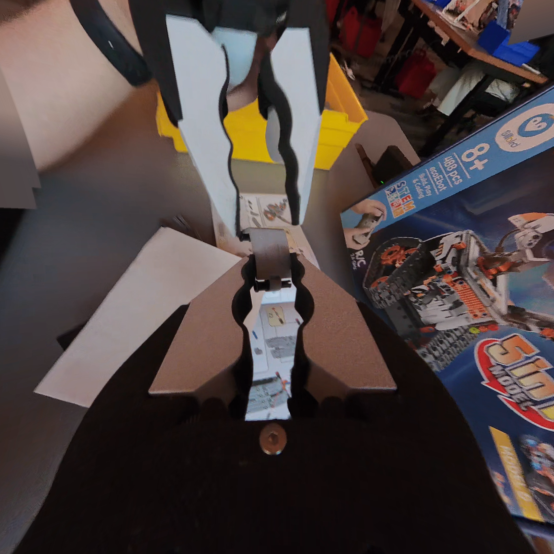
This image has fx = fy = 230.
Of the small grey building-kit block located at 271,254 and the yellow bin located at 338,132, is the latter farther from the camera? Yes.
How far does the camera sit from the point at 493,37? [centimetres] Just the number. 140.3
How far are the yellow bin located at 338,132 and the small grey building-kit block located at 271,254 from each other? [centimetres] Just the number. 32.0
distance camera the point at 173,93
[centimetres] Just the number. 11.0
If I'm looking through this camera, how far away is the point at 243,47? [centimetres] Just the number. 13.8
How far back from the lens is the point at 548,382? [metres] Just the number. 0.156
